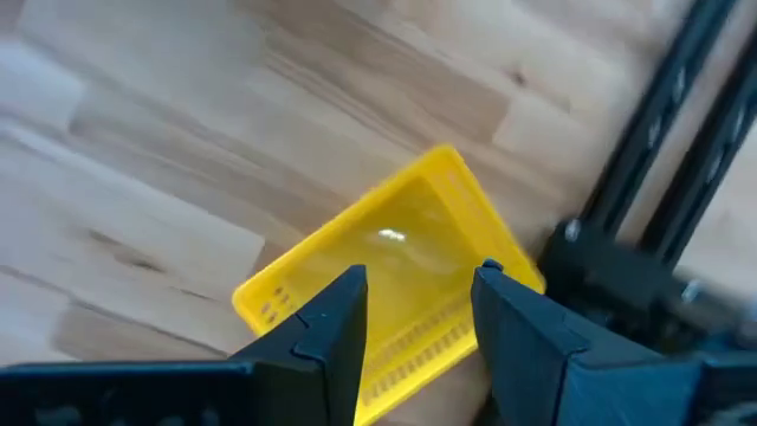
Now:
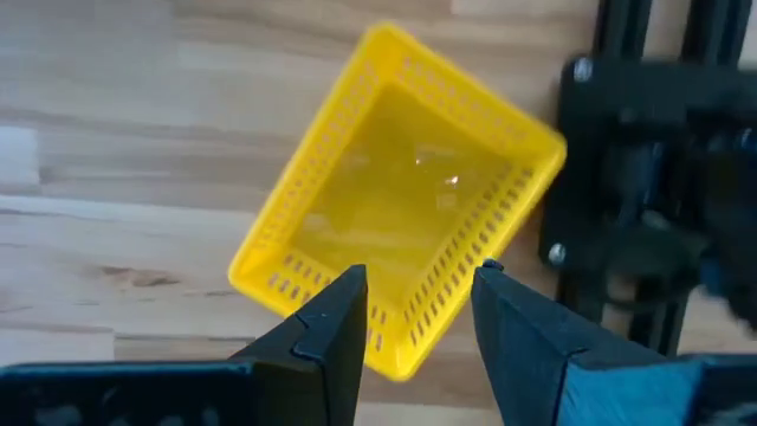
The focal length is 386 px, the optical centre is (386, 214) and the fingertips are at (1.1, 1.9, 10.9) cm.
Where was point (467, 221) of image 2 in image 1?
[443, 311]
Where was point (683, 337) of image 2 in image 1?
out of view
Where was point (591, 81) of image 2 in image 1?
[576, 242]
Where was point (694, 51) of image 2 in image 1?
[651, 243]
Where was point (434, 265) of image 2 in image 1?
[402, 337]
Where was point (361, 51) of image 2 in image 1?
[425, 158]
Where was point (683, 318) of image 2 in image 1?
out of view
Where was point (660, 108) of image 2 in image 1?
[617, 283]
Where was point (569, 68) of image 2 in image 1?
[563, 224]
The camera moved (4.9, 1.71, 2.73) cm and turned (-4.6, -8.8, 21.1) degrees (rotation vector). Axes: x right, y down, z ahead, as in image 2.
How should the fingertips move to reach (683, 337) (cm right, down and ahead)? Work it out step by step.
In image 1: out of view, so can't triangulate
Depth: about 26.9 cm
Right of the camera: about 20.9 cm
Down from the camera: about 8.7 cm
From the fingertips = (right, down, depth) - fingertips = (20.9, 8.7, 26.9) - (1.1, 1.9, 10.9) = (19.8, 6.8, 16.0) cm
Between the fingers? no
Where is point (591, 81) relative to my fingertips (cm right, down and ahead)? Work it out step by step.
In image 1: (576, 242)
Lens distortion: small
Without the rotation = (576, 242) rotated by (4.6, 8.8, -21.1) degrees = (647, 124)
Disparity in x = 647 - 591 = 56 px
Pixels from centre = 647 - 386 = 261 px
Depth = (focal length * move right - pixels from centre * move ahead) / disparity = (386 * 4.9 - 261 * 2.73) / 56 = (1891.4 - 712.53) / 56 = 1178.87 / 56 = 21.1 cm
Right of the camera: about 11.3 cm
Down from the camera: about -7.4 cm
From the fingertips = (right, down, depth) - fingertips = (11.3, -7.4, 21.1) - (1.1, 1.9, 10.9) = (10.2, -9.3, 10.2) cm
Between the fingers? no
